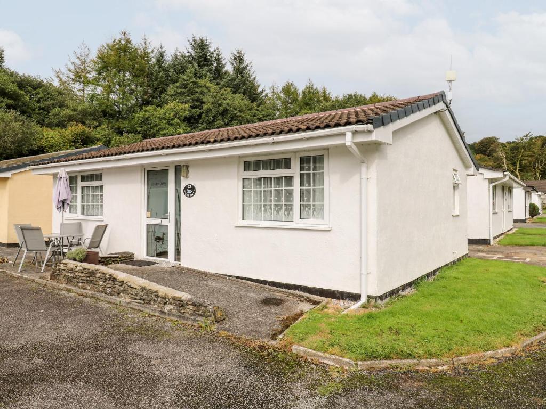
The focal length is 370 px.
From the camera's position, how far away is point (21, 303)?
6309 millimetres

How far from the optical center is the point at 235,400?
10.6 feet

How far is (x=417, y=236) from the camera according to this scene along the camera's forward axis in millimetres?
7492

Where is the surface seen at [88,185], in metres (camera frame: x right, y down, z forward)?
(-5.53, -0.58, 10.98)

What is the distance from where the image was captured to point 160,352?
4266mm

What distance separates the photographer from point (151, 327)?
507cm

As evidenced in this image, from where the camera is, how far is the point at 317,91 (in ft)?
122

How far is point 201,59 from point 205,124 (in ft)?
24.0

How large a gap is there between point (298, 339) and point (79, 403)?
92.4 inches

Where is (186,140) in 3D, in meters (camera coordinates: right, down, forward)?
(-2.28, -1.70, 9.70)

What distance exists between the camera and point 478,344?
4.38 metres

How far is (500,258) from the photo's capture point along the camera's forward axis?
37.7ft

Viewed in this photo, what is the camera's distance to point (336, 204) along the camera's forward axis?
248 inches

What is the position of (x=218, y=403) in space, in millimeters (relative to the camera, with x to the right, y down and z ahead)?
(-475, 1731, 3188)

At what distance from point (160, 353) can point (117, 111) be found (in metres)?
29.1

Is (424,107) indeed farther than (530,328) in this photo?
Yes

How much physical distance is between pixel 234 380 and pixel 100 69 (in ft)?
107

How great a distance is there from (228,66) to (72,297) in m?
29.7

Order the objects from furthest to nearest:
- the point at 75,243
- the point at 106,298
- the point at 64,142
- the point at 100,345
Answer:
the point at 64,142 > the point at 75,243 > the point at 106,298 > the point at 100,345

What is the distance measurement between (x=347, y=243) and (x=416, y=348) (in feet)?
7.29

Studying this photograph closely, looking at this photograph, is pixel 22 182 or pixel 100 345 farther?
pixel 22 182

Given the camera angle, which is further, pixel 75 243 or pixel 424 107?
pixel 75 243

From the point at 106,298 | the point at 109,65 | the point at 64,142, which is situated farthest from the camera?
the point at 109,65
